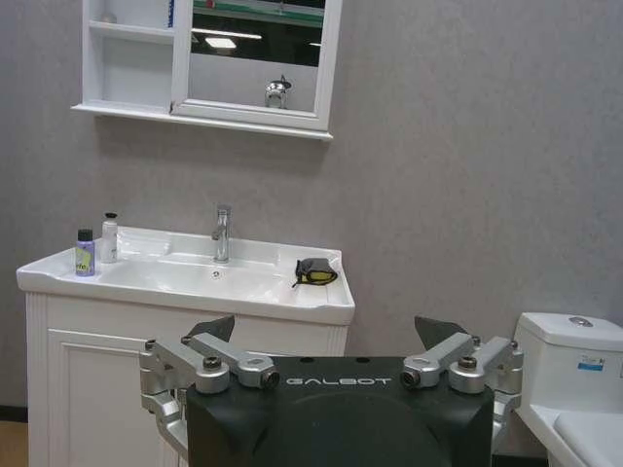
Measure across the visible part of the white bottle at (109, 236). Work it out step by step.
Physical span ≈ 15.1 cm
Endpoints: (108, 263), (110, 212)
Apparent span = sqrt((110 - 108)^2 + (263 - 212)^2) = 51 px
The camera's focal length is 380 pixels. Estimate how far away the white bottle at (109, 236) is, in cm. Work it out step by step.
Distance = focal length * physical span / apparent span = 380 * 15.1 / 51 = 112.5 cm
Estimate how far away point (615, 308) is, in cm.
135.5
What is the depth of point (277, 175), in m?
1.28
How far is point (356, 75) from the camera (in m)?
1.22
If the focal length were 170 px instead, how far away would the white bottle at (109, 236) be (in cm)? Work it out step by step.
Distance = focal length * physical span / apparent span = 170 * 15.1 / 51 = 50.3 cm
